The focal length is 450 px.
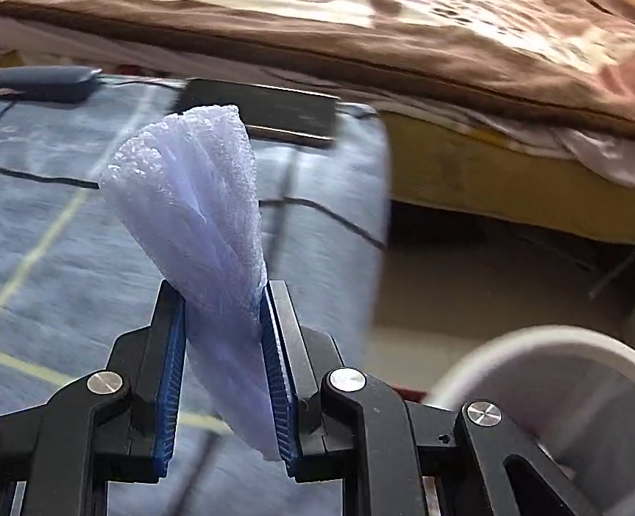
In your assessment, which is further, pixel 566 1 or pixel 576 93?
pixel 566 1

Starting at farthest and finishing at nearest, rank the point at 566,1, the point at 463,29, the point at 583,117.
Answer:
1. the point at 566,1
2. the point at 463,29
3. the point at 583,117

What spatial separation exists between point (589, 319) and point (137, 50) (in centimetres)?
110.5

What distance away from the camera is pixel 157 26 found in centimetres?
65.4

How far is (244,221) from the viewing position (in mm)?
104

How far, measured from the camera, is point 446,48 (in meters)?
0.801

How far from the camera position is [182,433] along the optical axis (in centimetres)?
20.6

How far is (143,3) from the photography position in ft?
2.436

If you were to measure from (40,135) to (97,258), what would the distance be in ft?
0.584

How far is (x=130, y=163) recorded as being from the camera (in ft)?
0.317

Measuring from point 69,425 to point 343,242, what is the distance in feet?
0.840

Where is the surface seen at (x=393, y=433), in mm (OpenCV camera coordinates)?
(14, 29, 72)

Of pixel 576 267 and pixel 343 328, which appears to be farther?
pixel 576 267

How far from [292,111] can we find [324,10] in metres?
0.599

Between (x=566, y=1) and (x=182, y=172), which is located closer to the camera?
(x=182, y=172)

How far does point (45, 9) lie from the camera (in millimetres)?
621

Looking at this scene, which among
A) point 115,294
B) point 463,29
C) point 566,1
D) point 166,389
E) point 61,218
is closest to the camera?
point 166,389

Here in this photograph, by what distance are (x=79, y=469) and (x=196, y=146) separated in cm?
7.1

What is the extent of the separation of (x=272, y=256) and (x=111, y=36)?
0.613 metres

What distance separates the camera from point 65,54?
668 millimetres

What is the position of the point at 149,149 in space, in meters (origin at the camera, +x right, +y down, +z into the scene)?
(-0.038, -0.025, 0.097)

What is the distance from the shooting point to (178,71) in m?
0.683

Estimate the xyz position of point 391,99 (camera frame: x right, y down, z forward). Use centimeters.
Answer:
(12.7, -24.7, 69.8)
